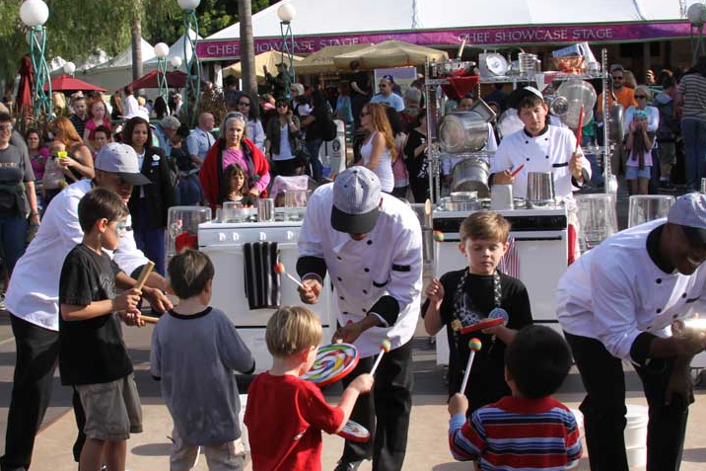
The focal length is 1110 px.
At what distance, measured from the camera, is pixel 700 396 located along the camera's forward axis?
7417 mm

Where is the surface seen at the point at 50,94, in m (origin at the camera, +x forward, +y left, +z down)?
(19.32, 5.31, -2.48)

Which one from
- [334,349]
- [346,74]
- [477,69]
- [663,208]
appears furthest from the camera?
[346,74]

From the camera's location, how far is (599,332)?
187 inches

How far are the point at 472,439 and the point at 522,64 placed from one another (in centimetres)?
639

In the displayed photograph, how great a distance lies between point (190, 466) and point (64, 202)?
148 cm

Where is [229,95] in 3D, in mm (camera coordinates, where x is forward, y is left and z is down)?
(14798, 1656, -1873)

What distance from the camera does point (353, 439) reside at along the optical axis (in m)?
4.41

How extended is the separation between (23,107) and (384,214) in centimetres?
1377

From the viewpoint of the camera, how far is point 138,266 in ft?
19.2

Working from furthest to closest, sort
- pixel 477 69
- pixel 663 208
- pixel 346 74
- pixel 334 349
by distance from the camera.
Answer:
pixel 346 74
pixel 477 69
pixel 663 208
pixel 334 349

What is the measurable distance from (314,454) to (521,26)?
2375 cm

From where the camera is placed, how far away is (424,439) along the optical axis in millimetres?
6623

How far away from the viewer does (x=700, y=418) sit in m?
6.92

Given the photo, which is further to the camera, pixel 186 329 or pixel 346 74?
pixel 346 74

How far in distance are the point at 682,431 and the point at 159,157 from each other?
6245 millimetres

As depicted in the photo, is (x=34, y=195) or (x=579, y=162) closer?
(x=579, y=162)

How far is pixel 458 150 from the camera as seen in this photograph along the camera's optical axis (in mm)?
9427

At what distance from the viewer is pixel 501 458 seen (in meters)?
3.93

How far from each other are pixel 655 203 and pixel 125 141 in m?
4.97

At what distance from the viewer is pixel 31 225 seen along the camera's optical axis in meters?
11.1

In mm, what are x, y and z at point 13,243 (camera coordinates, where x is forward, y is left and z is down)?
(10358, 3197, 75)

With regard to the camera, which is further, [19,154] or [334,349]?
[19,154]
